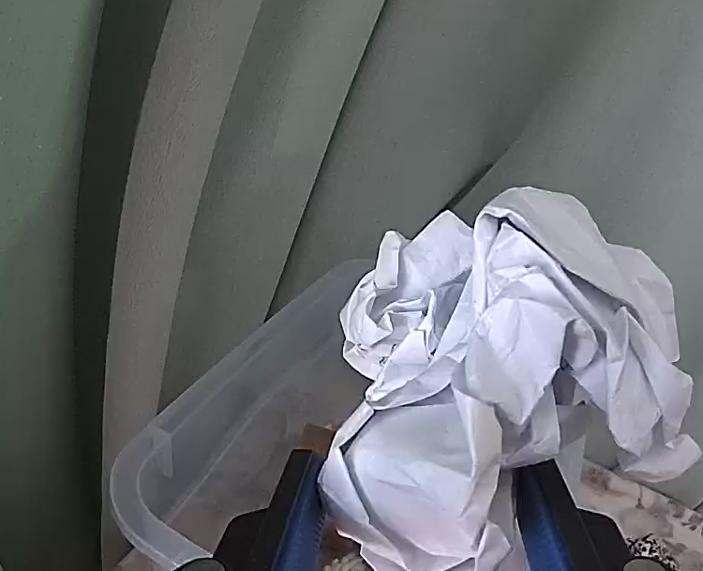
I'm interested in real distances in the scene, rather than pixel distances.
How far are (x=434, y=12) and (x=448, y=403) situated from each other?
332 mm

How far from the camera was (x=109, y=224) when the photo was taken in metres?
0.305

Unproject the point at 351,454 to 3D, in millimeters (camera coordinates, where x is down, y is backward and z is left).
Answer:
(31, -102, 0)

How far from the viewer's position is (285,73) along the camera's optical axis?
0.321 meters

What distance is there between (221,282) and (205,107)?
0.159 metres

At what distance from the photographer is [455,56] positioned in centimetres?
37.7

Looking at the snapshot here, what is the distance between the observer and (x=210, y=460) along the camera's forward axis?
30.9cm

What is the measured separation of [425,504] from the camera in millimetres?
94

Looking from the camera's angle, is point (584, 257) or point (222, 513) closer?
point (584, 257)

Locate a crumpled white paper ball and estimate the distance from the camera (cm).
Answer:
(513, 368), 9.6 cm

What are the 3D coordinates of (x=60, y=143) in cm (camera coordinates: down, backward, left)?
(-7.4, -26.6, 15.2)

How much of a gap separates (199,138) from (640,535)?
523mm

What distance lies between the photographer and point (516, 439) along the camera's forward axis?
9.7 centimetres

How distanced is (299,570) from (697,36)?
38.0cm

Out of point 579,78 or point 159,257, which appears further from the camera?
point 579,78

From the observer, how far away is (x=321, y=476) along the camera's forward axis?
4.23 inches

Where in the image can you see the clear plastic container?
(194, 471)

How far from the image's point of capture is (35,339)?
1.069 feet

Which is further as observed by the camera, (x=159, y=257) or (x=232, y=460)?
(x=232, y=460)

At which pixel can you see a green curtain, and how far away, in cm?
[325, 2], 30.5 cm
